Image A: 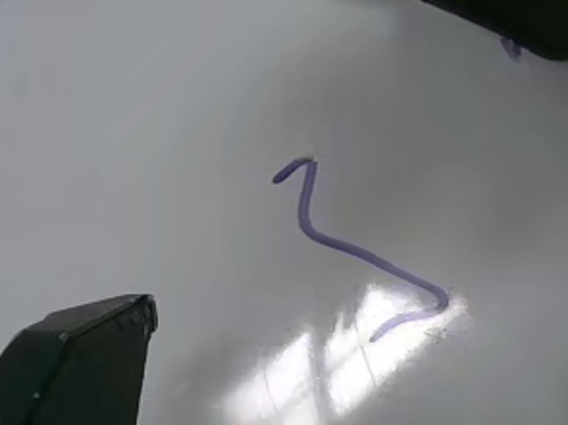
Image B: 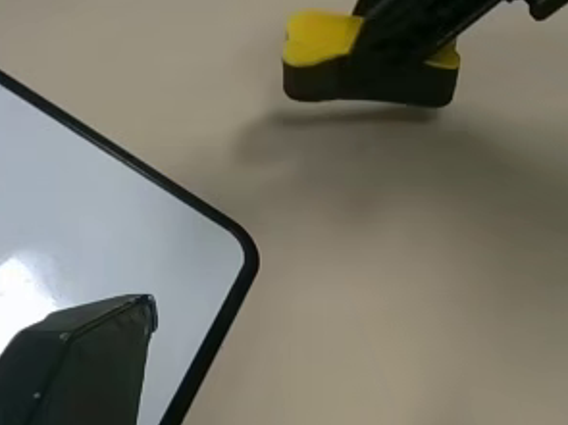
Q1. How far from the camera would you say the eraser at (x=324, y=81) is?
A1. 0.297 m

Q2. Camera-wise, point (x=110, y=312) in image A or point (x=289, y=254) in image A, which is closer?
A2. Point (x=110, y=312) in image A

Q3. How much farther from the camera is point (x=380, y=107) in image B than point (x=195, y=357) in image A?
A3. 0.196 m

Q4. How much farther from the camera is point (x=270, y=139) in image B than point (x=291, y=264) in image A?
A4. 0.179 m

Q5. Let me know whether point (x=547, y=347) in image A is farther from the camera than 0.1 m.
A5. Yes

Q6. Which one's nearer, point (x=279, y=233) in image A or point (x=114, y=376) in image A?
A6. Point (x=114, y=376) in image A

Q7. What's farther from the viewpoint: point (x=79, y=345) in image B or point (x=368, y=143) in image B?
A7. Point (x=368, y=143) in image B

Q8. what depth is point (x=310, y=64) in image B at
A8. 0.291 m

